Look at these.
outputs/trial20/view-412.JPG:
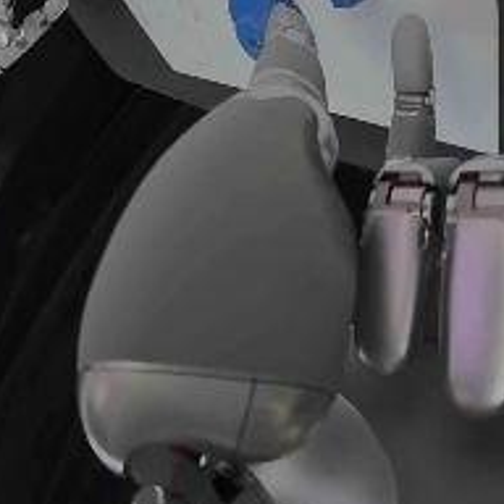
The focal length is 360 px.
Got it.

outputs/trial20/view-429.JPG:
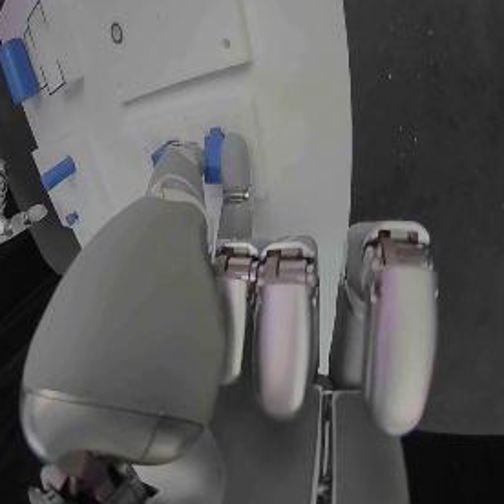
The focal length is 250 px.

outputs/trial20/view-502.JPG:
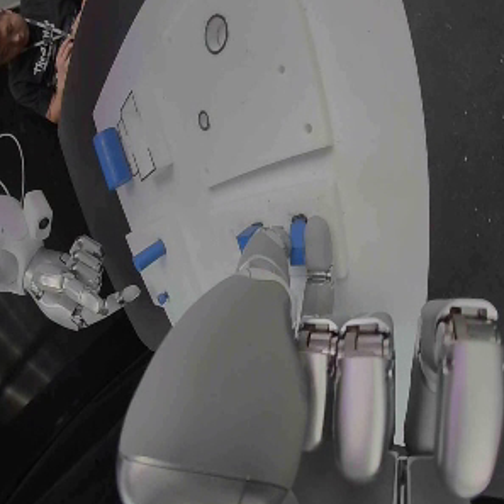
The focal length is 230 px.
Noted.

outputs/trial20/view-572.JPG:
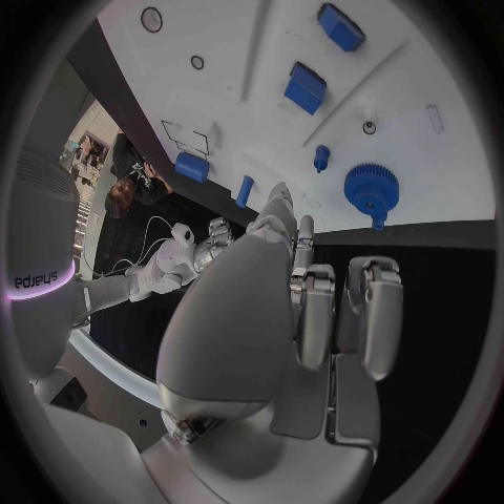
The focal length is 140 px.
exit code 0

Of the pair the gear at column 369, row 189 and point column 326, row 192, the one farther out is point column 326, row 192.
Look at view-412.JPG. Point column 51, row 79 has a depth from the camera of 47in.
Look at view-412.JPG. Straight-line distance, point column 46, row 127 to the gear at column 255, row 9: 52in.
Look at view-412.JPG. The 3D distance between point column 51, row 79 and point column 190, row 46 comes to 46in.
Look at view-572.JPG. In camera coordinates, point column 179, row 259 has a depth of 13in.
